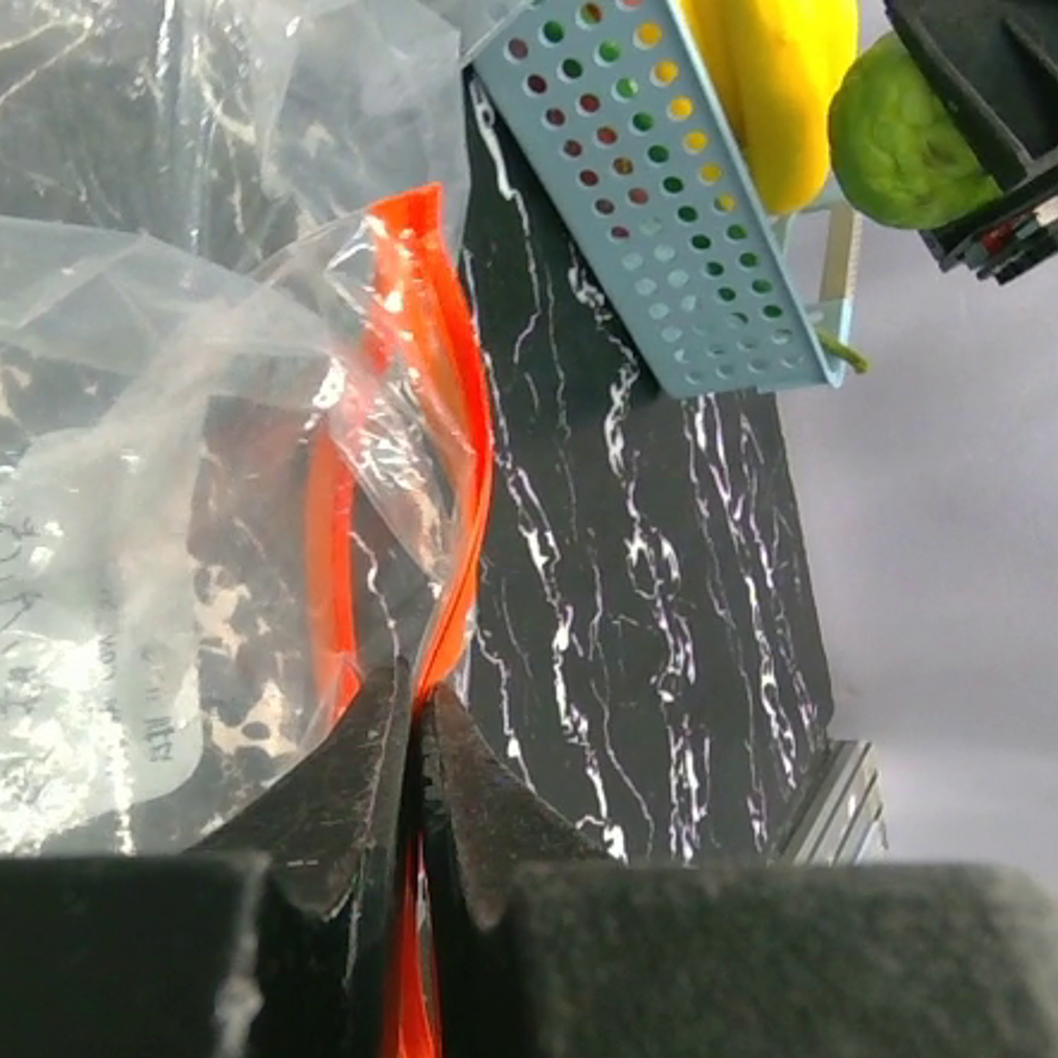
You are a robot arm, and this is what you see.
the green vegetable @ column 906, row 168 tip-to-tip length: 0.061m
